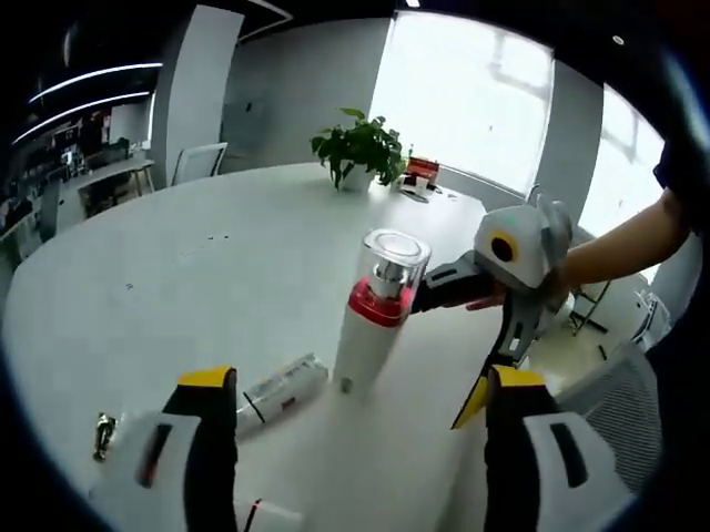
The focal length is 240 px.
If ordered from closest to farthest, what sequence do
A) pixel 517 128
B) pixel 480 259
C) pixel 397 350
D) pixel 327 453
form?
pixel 327 453 < pixel 480 259 < pixel 397 350 < pixel 517 128

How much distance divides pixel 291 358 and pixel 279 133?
9.908 feet

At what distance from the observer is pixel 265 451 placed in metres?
0.141

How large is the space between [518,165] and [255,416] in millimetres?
2545

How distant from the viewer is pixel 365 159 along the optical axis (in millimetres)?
790

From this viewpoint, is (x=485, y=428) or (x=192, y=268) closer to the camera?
(x=485, y=428)

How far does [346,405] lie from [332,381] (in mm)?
30

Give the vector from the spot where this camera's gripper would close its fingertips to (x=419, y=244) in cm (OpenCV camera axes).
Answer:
(4.0, -6.3, 1.7)

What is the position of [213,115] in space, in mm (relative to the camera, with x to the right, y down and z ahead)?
(-1710, -1746, 1920)

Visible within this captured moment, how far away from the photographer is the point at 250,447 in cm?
14.0

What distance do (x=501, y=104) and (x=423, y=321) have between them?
2419 mm

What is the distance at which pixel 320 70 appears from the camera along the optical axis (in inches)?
78.29

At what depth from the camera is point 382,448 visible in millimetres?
165

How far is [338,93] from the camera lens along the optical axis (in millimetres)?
2072

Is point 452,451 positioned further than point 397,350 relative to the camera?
No

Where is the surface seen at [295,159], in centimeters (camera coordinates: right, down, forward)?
(-78.4, -129.8, 258.5)

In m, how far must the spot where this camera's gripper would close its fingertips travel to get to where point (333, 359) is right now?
0.137

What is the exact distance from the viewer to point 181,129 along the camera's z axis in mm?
1621

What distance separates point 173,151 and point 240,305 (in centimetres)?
261.7

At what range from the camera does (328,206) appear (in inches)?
27.61

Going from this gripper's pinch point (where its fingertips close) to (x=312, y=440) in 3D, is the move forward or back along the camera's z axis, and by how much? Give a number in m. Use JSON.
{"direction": "forward", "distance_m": 0.037}

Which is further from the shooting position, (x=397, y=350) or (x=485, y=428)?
(x=397, y=350)

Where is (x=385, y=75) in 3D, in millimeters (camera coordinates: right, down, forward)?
(272, -1998, 1865)

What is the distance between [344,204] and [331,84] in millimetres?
2256

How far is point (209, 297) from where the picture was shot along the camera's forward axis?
28.1 centimetres

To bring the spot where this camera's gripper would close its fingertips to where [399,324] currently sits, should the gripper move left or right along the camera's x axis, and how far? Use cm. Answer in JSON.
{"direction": "right", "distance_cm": 2.9}

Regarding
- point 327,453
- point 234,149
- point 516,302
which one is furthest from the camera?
point 234,149
